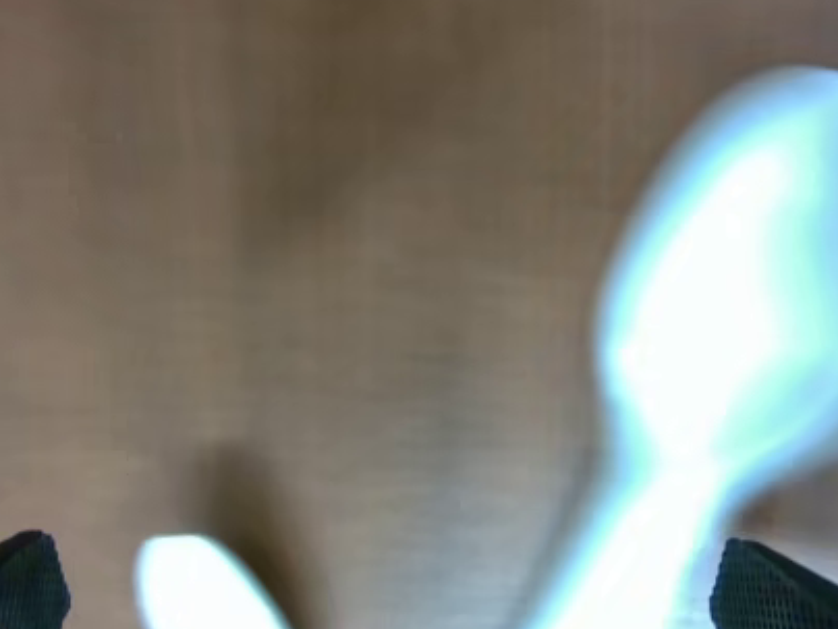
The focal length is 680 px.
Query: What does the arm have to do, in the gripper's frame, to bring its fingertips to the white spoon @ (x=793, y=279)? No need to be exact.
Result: right by 6 centimeters; up by 4 centimeters; forward by 2 centimeters
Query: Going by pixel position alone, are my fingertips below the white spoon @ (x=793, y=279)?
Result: yes
